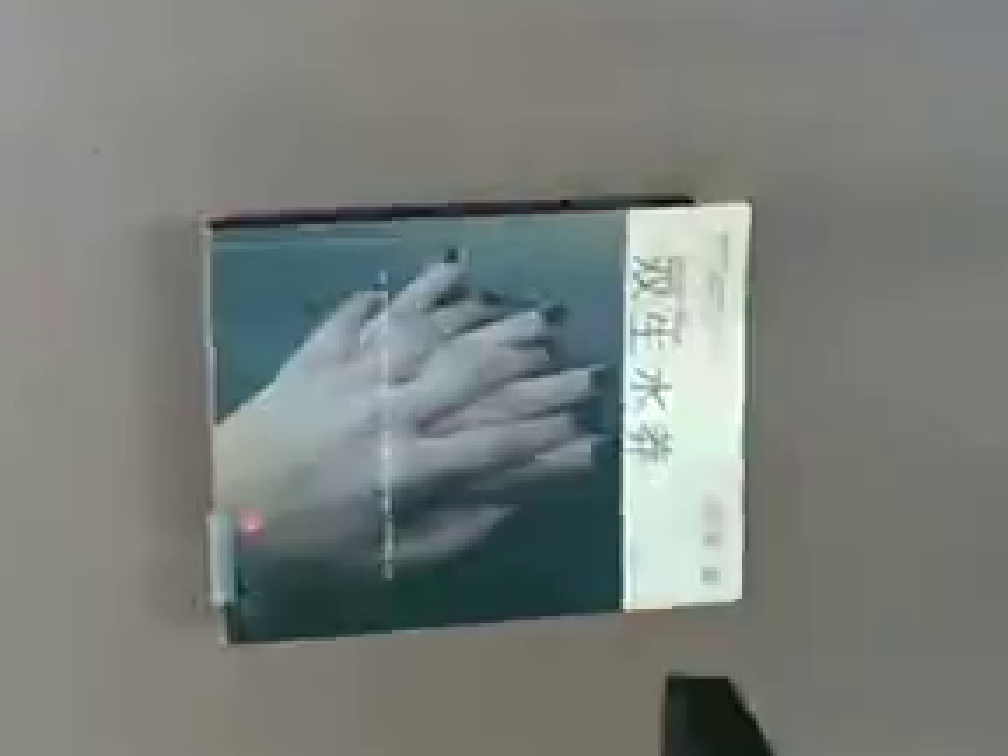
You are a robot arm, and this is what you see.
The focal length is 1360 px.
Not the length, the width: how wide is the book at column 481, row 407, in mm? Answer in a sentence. In reality, the book at column 481, row 407 is 210 millimetres wide.
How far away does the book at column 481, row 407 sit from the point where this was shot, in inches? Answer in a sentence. Along the camera's viewing axis, the book at column 481, row 407 is 20.7 inches out.
